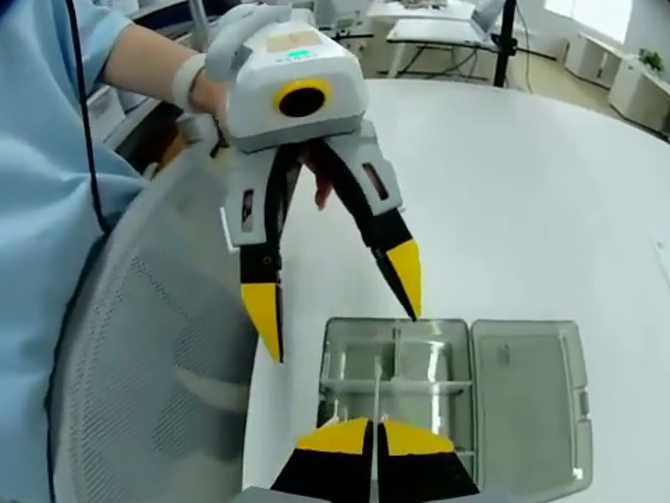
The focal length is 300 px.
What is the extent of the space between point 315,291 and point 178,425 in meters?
0.210

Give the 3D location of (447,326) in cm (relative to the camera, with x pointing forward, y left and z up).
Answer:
(22.0, -9.1, -6.0)

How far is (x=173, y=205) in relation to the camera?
0.860ft

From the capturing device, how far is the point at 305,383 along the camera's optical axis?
25.2 centimetres

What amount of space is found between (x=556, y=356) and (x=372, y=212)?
209mm

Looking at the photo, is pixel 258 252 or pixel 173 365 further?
pixel 173 365

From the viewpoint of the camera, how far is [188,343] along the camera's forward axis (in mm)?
276

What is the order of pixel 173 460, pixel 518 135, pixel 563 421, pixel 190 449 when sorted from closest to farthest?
pixel 563 421 → pixel 173 460 → pixel 190 449 → pixel 518 135

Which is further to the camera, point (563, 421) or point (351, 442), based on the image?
point (563, 421)

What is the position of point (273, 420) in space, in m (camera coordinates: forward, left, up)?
(0.235, 0.061, -0.151)

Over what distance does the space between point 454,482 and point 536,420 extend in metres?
0.193

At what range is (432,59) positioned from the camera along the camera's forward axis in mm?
2683

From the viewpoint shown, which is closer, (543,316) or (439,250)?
(543,316)

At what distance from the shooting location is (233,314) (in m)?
0.328

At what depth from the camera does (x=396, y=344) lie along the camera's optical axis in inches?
10.03

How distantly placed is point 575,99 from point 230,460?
380.8 centimetres

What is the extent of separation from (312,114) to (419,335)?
0.615 feet

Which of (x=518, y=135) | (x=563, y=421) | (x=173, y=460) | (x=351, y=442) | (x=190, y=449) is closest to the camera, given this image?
(x=351, y=442)

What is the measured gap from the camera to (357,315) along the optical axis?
0.284 m

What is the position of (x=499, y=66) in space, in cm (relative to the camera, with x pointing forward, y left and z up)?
(67.6, -47.1, 60.0)

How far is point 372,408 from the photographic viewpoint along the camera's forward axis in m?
0.226

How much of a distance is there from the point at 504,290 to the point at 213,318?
0.320 m

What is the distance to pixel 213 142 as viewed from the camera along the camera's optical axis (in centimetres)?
186.2
